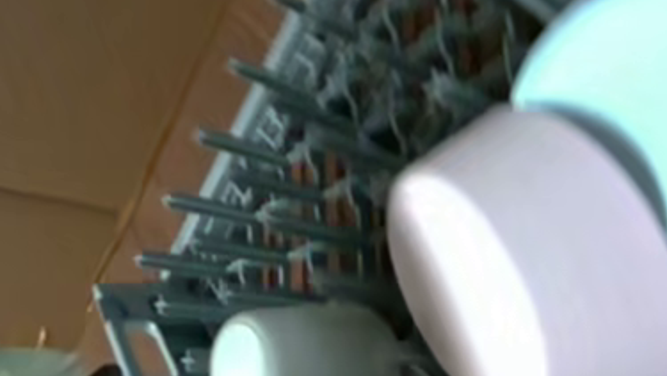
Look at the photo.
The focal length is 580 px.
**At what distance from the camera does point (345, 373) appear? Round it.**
11 inches

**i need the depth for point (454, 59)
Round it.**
14 inches

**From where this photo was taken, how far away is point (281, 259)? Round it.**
17 inches

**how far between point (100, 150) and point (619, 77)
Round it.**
21 inches

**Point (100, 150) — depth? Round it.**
24 inches

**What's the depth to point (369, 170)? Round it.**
15 inches

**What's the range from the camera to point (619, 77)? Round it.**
8 inches

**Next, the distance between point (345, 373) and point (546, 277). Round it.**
5 inches

